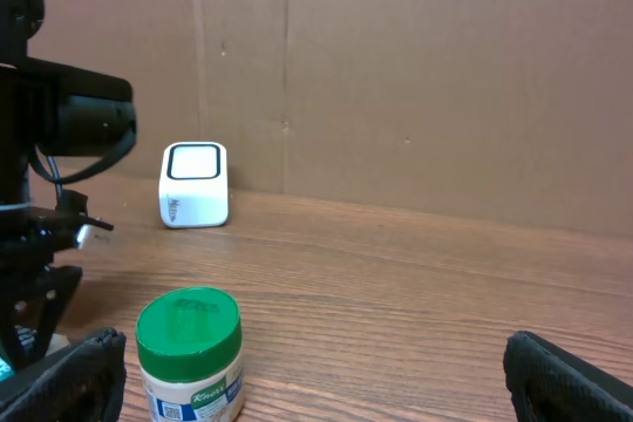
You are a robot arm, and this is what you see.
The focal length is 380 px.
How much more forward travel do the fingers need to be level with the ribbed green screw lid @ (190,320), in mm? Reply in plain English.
The axial distance from the jaws to the ribbed green screw lid @ (190,320) is 122 millimetres.
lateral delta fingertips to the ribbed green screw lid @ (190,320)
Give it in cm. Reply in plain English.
The side offset from the fingertips to the ribbed green screw lid @ (190,320) works out to 8.7 centimetres left.
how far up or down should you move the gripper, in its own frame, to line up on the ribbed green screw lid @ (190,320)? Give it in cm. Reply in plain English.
For the arm to point straight at the ribbed green screw lid @ (190,320), its up/down shift in gripper coordinates is 9.7 centimetres down.
